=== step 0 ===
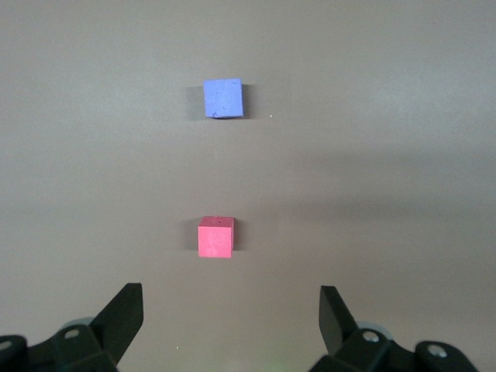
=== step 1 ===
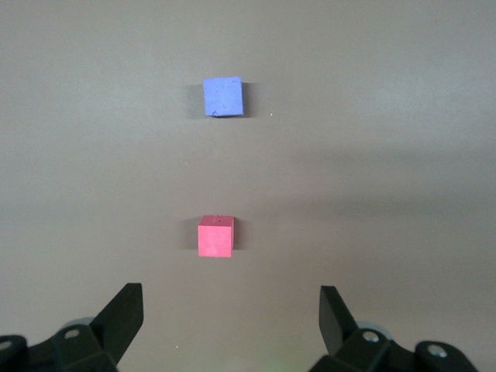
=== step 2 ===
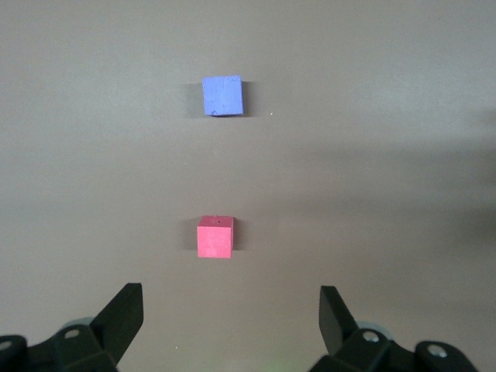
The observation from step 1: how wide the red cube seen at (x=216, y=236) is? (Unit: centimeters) roughly 6.5 cm
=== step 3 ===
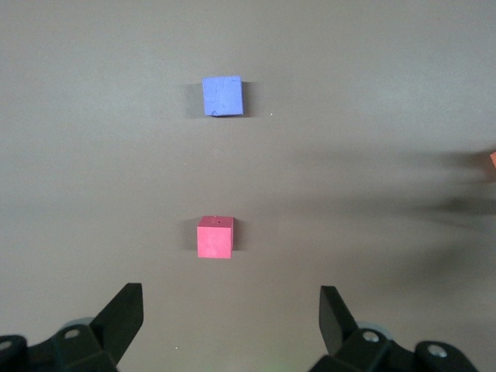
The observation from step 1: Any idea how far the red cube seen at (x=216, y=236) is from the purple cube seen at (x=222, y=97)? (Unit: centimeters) roughly 23.9 cm
